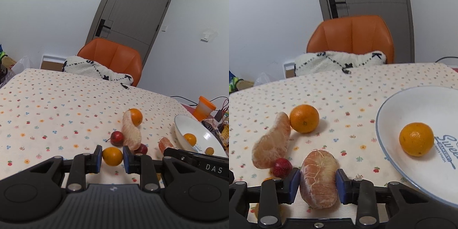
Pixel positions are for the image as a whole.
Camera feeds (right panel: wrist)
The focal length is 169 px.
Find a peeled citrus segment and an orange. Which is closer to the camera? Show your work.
Peeled citrus segment: at (319, 181), depth ≈ 12.2 cm
Orange: at (304, 118), depth ≈ 23.1 cm
Comparison: 12.2 < 23.1
Answer: peeled citrus segment
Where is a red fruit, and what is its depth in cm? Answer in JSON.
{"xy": [282, 168], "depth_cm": 18.0}
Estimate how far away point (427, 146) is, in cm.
14.6
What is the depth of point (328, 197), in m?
0.119
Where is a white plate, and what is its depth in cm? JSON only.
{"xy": [382, 122], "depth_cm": 18.0}
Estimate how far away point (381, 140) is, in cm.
15.2
